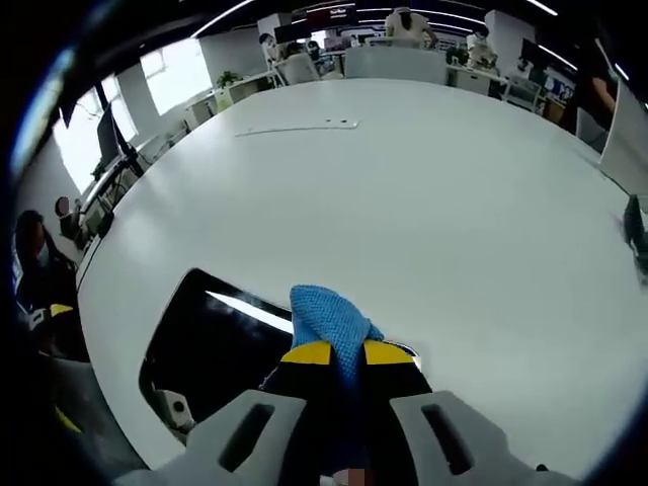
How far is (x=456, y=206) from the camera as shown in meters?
0.19

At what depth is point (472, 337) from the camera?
11.8 cm

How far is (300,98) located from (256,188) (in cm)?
52.1

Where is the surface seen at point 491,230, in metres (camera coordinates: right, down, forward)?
(0.157, -0.016, 0.169)

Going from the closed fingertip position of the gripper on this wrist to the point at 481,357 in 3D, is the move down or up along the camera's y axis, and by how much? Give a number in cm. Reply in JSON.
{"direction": "down", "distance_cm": 2.3}

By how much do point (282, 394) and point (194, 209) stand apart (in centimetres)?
29.9

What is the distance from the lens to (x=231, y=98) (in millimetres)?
2628

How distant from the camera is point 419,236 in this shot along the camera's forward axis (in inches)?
7.03

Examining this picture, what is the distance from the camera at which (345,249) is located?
182 mm

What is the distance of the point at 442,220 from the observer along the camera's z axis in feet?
0.61

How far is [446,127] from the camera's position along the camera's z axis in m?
0.32

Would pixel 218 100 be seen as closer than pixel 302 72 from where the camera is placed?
No

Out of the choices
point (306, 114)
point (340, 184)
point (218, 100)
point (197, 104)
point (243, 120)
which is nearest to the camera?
point (340, 184)

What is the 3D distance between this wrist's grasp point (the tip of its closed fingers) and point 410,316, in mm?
44

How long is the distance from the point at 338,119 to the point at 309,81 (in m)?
1.58

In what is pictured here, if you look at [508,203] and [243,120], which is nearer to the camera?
[508,203]

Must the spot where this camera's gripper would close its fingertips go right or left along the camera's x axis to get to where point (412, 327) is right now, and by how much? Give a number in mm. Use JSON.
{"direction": "right", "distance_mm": 43}

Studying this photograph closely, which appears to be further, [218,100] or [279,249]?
[218,100]

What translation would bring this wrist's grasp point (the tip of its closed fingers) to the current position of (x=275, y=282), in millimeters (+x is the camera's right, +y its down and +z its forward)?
(-60, -25, 43)

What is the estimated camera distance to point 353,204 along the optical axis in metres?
0.21

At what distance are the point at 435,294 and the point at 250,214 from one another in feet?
0.68

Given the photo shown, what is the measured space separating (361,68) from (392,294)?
40.97 inches

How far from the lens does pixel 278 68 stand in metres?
1.35

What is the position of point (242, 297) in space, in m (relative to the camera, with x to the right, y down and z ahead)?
(-0.075, 0.042, 0.160)

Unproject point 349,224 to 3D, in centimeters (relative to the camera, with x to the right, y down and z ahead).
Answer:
(1.5, -2.0, 19.9)

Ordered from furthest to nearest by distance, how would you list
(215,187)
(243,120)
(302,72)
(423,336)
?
(302,72)
(243,120)
(215,187)
(423,336)

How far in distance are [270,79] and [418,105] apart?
4154 mm
